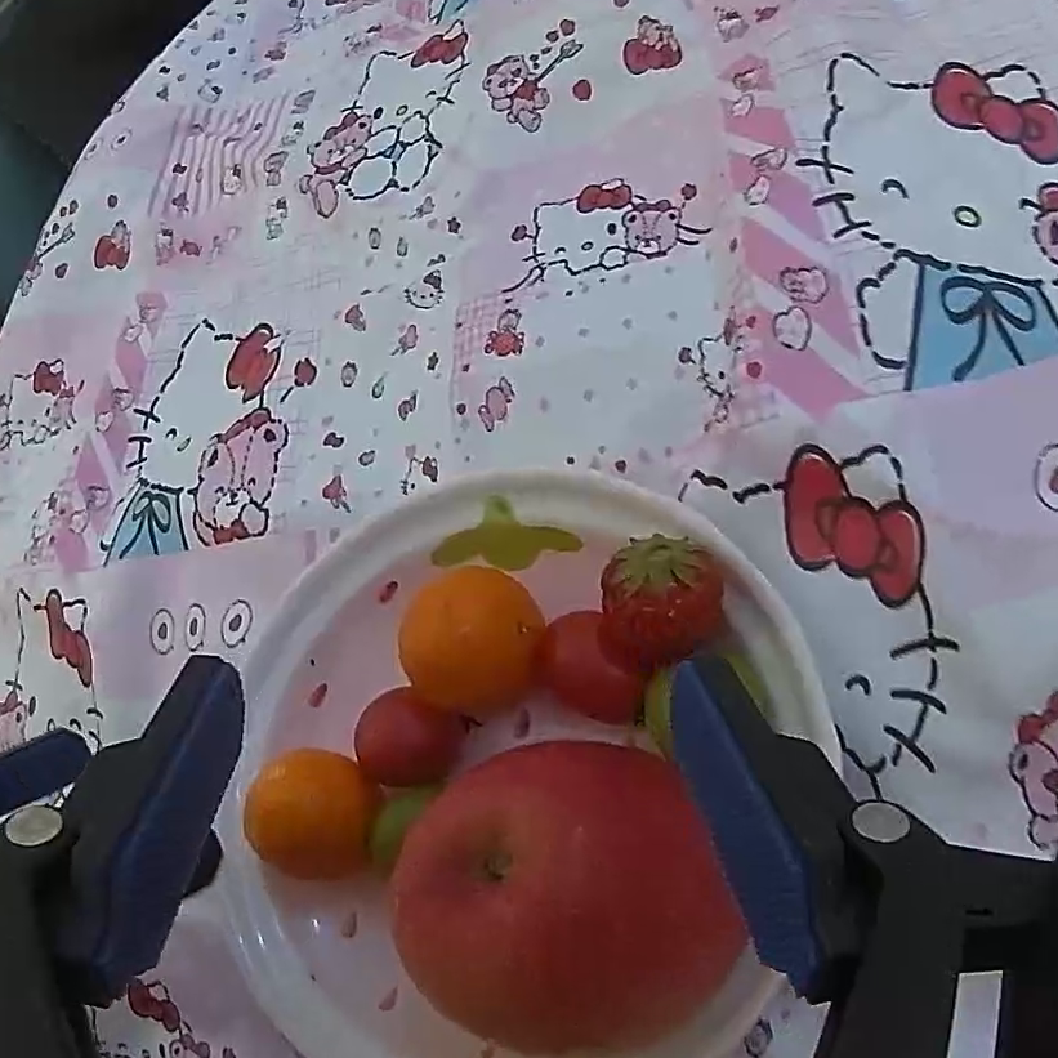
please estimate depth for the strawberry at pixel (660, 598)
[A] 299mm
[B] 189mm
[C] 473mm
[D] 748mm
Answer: B
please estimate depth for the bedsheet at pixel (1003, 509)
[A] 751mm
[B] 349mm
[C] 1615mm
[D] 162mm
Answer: D
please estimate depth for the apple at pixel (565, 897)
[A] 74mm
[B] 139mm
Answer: B
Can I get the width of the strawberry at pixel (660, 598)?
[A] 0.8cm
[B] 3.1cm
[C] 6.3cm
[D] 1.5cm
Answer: B
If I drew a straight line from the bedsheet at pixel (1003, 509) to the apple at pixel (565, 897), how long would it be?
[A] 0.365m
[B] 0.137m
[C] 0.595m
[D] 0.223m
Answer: B
